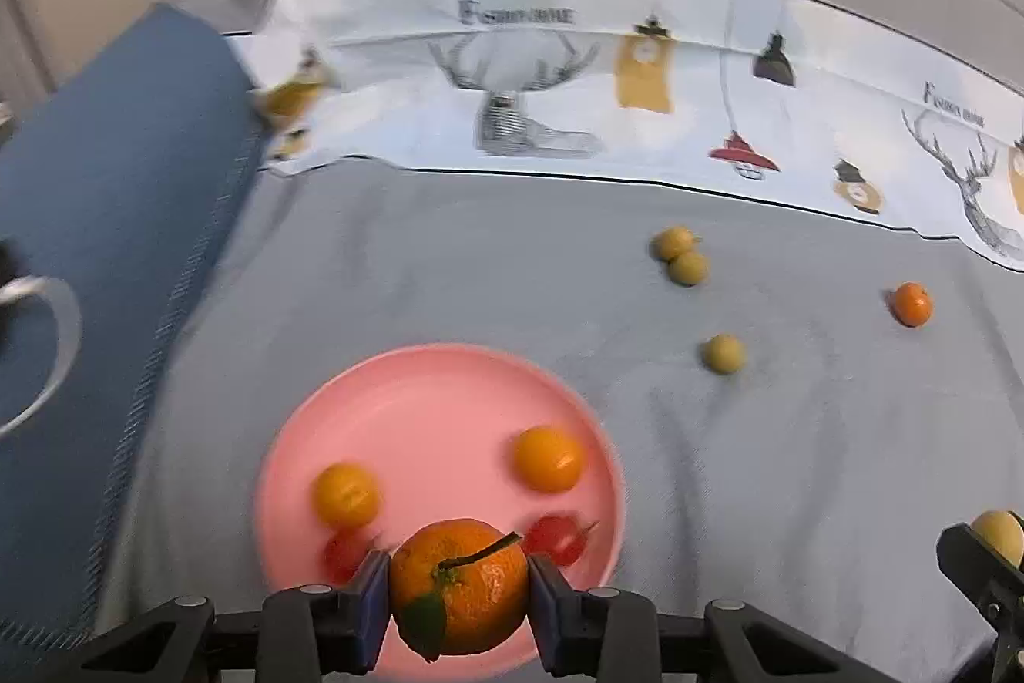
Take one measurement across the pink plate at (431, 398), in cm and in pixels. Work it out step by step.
True size: about 20.1 cm
Opposite edges: (262, 466), (619, 466)
Size in pixels = 619 - 262 = 357 px
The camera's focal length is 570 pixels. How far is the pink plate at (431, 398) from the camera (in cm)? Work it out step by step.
Depth = focal length * true size / size in pixels = 570 * 20.1 / 357 = 32.1 cm
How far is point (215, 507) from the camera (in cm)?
31.5
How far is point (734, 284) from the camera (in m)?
0.412
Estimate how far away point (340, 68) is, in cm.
52.6
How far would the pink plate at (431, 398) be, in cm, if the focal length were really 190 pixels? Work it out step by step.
Depth = focal length * true size / size in pixels = 190 * 20.1 / 357 = 10.7 cm
